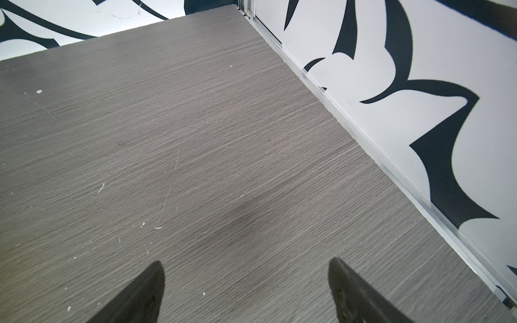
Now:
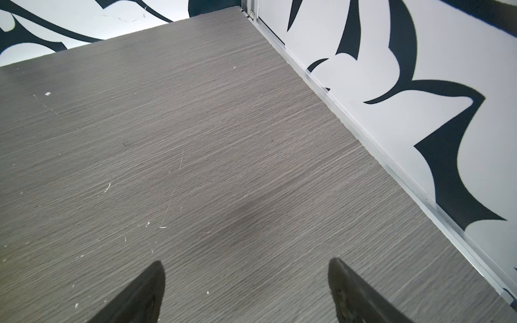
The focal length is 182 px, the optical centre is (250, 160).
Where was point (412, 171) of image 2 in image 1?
[407, 171]
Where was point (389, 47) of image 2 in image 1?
[385, 46]
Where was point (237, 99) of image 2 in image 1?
[234, 98]
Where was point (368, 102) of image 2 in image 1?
[365, 101]
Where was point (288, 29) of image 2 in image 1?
[285, 28]
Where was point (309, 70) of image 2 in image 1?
[306, 69]
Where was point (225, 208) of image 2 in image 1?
[221, 208]
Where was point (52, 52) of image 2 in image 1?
[44, 48]
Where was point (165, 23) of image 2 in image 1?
[160, 20]
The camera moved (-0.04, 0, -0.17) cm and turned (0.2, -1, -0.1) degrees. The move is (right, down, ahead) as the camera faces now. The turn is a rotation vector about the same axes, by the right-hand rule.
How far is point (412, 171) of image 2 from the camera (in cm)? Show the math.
Match in image 1: (407, 171)
Lens distortion: small
Corrected for the turn = (407, 171) rotated by (-0.2, 1, 0.1) degrees = (413, 172)
Parallax in x = 413 - 412 = 1 px, too small to triangulate
Estimated depth: about 27.0 cm
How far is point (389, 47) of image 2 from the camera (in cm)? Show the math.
Match in image 1: (385, 46)
Lens distortion: small, but non-square pixels can throw off triangulation
Estimated depth: about 23.4 cm
